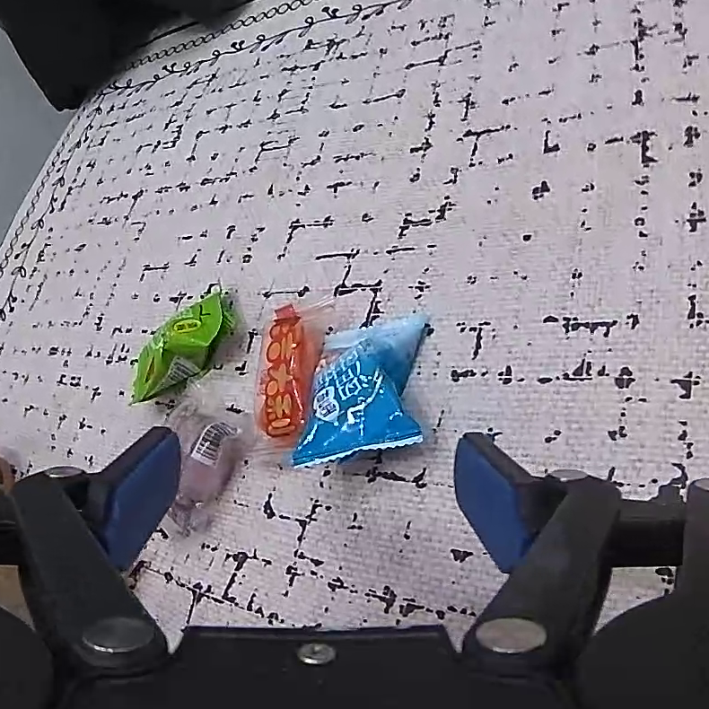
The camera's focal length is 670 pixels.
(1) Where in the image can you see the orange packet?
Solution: (284, 376)
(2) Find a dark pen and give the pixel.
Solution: No dark pen in view
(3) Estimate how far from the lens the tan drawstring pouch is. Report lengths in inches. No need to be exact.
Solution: Not found
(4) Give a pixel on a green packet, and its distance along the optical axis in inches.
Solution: (185, 354), 12 inches
